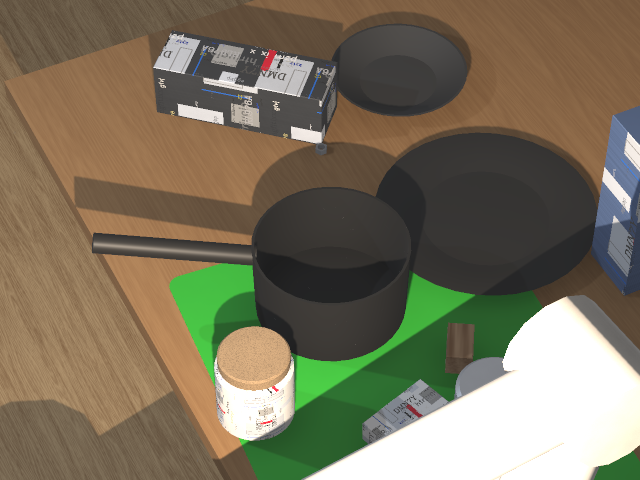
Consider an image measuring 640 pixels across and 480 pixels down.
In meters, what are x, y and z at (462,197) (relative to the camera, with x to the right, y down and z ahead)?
(0.164, -0.049, 2.207)

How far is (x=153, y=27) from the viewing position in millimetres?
3401

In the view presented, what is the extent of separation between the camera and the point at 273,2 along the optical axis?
8.020 feet

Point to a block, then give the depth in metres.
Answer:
(459,347), 2.025 metres

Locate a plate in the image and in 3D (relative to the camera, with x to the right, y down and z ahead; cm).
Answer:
(490,213), at (19.4, -3.0, 219.1)

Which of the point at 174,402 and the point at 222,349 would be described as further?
the point at 174,402

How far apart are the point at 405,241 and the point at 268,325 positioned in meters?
0.17

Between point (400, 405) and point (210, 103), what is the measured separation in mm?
493

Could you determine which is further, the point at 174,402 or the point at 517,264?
the point at 174,402

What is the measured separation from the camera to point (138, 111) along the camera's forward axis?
7.578 ft

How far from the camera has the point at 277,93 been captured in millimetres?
2228

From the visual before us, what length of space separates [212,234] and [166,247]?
16.7 centimetres

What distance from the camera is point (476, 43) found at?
2.39 metres

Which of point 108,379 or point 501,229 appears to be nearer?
point 501,229

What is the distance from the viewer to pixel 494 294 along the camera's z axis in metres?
2.09

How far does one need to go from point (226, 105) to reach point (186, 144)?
0.07m

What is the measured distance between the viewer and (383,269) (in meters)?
2.13

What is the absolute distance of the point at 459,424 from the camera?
61.56 inches

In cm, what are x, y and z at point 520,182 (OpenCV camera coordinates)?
(23.2, -6.7, 222.4)
